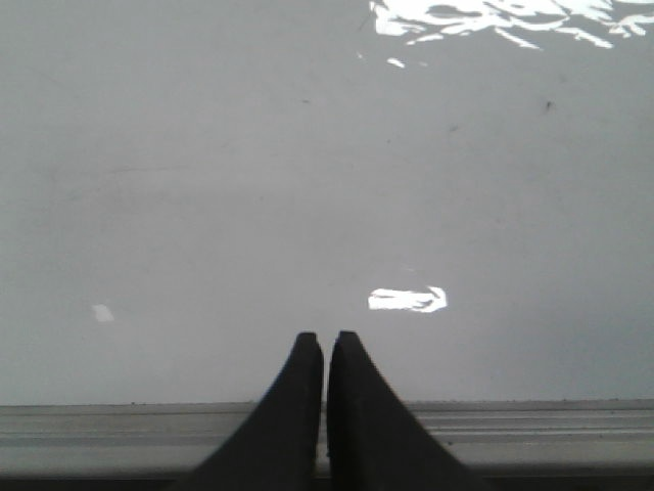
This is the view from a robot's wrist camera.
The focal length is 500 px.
**Question:** The frame strip at pixel (531, 422) and the spot at pixel (594, 360): distance? A rough figure will do.
**Answer:** About 1 inch, straight-line.

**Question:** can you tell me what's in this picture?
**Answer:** it's a mostly bare, pale grey shiny surface with bright reflections on it, a ridged strip along its near edge and two dark gripper tips in front.

**Question:** Looking at this photo, what's the depth of the frame strip at pixel (531, 422)? A rough figure will do.
**Answer:** Depth: 6 inches.

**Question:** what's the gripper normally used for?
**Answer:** grabbing and holding things

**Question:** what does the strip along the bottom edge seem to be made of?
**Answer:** it looks like it's made of metal.

